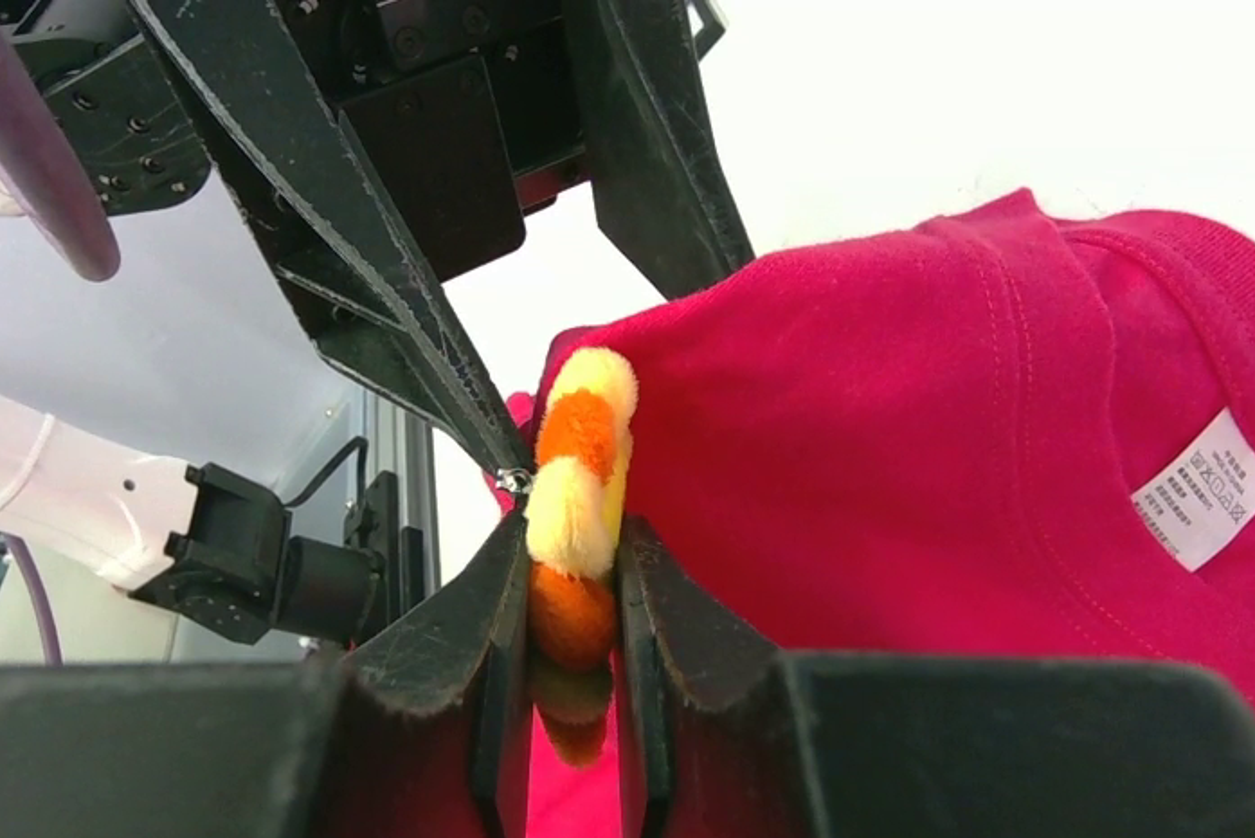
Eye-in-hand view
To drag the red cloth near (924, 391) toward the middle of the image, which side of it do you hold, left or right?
left
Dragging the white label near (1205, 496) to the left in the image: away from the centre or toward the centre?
toward the centre
